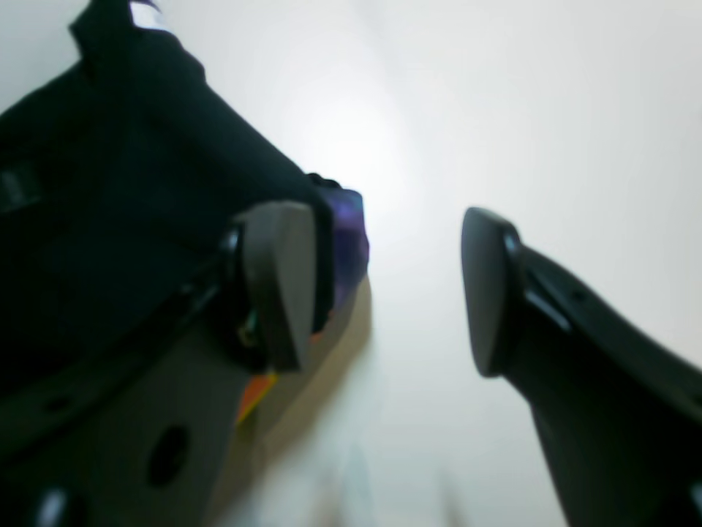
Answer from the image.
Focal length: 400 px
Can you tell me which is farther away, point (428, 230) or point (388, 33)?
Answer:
point (388, 33)
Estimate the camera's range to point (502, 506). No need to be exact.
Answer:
18 centimeters
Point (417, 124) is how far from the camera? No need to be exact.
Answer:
25 centimeters
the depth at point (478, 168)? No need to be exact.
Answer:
24 centimeters
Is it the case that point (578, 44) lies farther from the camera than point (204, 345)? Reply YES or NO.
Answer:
YES
